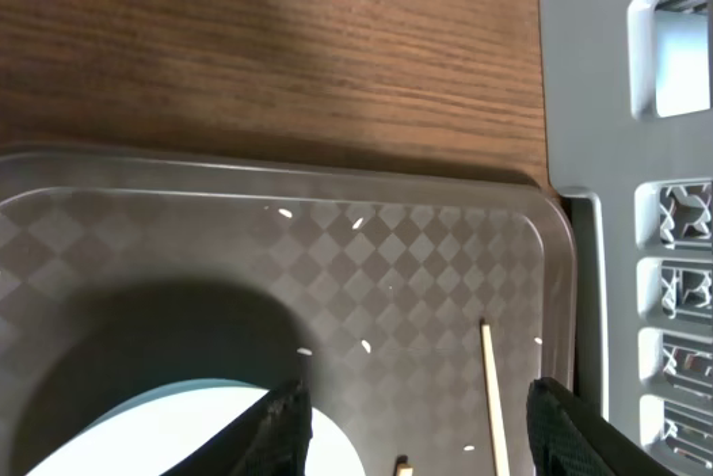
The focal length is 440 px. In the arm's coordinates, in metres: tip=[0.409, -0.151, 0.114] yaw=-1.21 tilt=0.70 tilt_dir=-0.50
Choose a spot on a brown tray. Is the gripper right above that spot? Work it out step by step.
Brown tray: pixel (185, 263)
Going straight down, the gripper lands at: (275, 314)
Error right in the image ≈ -0.035 m
Error up in the image ≈ 0.023 m
Image right, in the arm's axes = (cos(yaw), sin(yaw)) = (cos(-1.21), sin(-1.21)) = (0.353, -0.936)
Image up, in the arm's axes = (-sin(yaw), cos(yaw)) = (0.936, 0.353)
Move = error right × image right + error up × image up = -0.035 × (0.353, -0.936) + 0.023 × (0.936, 0.353) = (0.009, 0.041) m
Goal = tip + move = (0.409, -0.151) + (0.009, 0.041) = (0.418, -0.110) m
Distance to move = √(0.009² + 0.041²) = 0.042 m
Lined up (within 0.02 m)? 0.042 ≥ 0.02, so no
